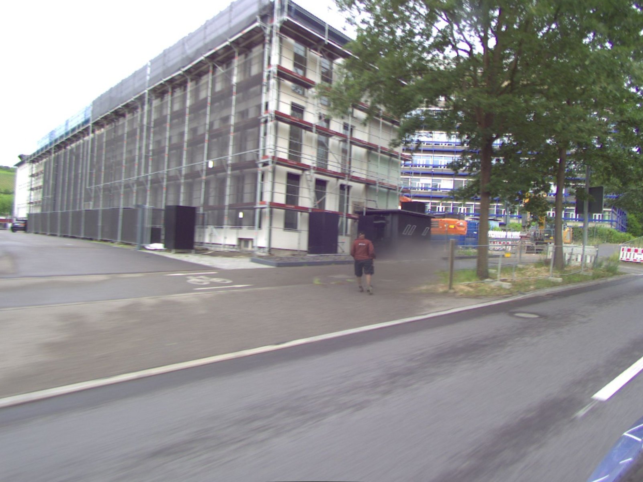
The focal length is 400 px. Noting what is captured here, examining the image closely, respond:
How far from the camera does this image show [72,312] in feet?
20.6

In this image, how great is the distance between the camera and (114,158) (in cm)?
3250

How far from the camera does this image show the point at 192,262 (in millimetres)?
13607

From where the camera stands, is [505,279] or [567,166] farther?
[567,166]

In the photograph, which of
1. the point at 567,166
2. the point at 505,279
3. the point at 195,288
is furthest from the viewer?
the point at 567,166

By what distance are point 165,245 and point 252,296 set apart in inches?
424

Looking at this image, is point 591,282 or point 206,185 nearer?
point 591,282

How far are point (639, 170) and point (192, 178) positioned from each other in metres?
21.8

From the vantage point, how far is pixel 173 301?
291 inches

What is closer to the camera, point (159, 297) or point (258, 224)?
point (159, 297)

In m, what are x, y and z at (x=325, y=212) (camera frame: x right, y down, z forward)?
(0.17, -1.21, 17.82)

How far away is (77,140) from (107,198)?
661 inches

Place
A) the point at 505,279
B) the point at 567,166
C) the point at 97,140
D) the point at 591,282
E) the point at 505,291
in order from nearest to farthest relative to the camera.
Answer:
the point at 505,291 → the point at 505,279 → the point at 591,282 → the point at 567,166 → the point at 97,140

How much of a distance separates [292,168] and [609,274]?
14.2 meters

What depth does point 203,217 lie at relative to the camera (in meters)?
21.1

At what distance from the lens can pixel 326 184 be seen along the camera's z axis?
71.3ft

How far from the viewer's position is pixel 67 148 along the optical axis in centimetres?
4341

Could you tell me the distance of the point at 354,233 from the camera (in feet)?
75.1

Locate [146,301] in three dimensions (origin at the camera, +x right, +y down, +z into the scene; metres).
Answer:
(-3.16, 1.06, 7.17)

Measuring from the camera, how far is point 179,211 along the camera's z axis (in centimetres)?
1724

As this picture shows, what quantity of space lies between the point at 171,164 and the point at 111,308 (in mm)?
19835

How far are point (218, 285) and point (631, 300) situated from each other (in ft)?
33.9

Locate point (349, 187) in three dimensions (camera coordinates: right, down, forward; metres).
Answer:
(1.62, -2.99, 23.04)
